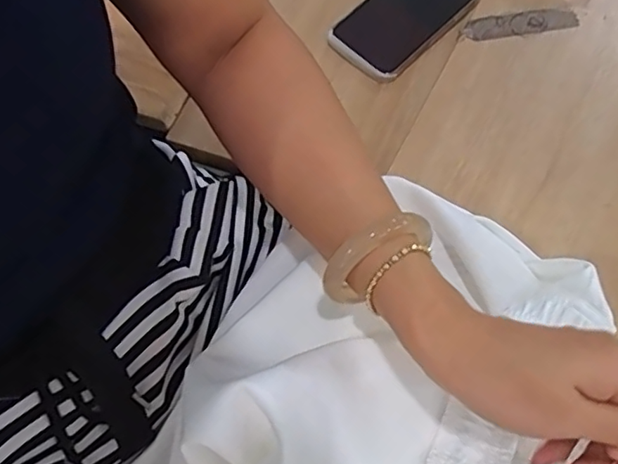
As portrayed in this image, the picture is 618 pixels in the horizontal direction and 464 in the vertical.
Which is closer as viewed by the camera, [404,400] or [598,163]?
[404,400]

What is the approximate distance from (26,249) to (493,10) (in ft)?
1.348

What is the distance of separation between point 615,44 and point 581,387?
0.349 meters

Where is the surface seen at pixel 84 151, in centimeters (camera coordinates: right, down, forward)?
(-13.4, -4.8, 35.9)

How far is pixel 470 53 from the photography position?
18.40 inches

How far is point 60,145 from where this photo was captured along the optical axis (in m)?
0.356

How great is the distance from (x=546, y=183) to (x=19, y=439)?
1.284 feet

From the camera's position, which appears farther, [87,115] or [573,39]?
[573,39]

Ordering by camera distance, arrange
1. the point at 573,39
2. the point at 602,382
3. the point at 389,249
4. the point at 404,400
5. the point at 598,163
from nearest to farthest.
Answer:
the point at 602,382 → the point at 389,249 → the point at 404,400 → the point at 598,163 → the point at 573,39

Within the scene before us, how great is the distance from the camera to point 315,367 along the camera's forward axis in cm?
31.5

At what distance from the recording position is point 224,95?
1.109 feet

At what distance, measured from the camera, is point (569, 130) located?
0.427 m

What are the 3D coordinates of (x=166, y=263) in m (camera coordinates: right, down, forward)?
(-0.092, 0.022, 0.376)

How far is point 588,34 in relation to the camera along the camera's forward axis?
18.27 inches

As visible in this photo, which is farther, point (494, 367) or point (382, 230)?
point (382, 230)

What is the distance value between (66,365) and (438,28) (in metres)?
0.417

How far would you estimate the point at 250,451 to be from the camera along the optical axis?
0.297 metres

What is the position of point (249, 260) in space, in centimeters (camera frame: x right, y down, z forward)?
(-4.4, 2.4, 43.9)

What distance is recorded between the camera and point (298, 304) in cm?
36.5

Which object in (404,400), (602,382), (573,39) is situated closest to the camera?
(602,382)

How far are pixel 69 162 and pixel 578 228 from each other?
13.72 inches

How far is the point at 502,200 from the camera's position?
407 mm

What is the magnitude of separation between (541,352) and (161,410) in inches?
9.73
